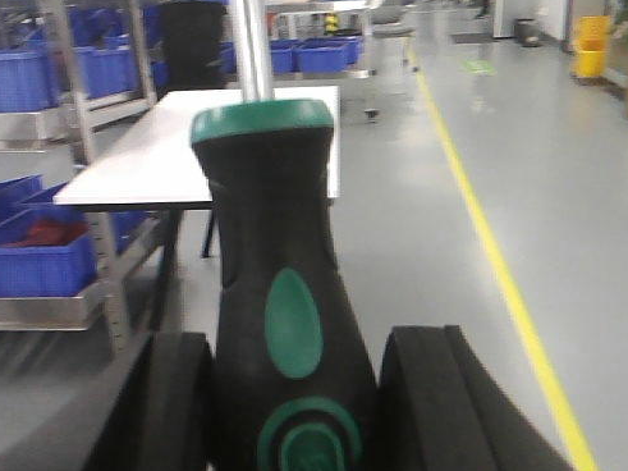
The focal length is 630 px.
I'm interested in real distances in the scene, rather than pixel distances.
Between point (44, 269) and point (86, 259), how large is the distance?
0.387 ft

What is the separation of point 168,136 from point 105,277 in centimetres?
44.7

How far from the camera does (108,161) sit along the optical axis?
165.0cm

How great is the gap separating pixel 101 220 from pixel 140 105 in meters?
0.528

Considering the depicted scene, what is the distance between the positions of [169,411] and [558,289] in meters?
2.370

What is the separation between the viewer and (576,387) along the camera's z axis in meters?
1.817

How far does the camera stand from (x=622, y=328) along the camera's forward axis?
2.065 m

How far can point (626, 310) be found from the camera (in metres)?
2.158

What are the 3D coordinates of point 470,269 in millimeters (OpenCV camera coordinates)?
(596, 129, 2433)

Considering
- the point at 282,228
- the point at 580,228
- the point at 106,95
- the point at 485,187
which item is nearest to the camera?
the point at 282,228

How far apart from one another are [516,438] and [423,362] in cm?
1.8

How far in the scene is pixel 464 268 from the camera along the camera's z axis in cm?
244.5

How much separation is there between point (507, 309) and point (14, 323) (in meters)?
1.541

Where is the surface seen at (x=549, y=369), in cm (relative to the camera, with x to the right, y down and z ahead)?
(68.9, 39.1, 189.2)

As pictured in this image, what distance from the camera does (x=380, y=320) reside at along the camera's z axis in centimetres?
213.9

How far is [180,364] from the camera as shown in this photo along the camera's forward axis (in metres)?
0.102

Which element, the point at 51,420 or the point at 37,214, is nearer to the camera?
the point at 51,420

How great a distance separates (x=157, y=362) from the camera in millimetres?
102

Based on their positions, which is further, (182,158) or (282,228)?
(182,158)

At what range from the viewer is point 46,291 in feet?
5.597

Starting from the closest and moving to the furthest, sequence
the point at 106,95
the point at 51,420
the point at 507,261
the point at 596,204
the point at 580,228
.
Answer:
the point at 51,420, the point at 106,95, the point at 507,261, the point at 580,228, the point at 596,204

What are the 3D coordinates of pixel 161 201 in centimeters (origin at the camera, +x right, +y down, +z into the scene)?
(-34.4, -7.7, 142.3)

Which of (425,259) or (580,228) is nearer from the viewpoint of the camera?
(425,259)
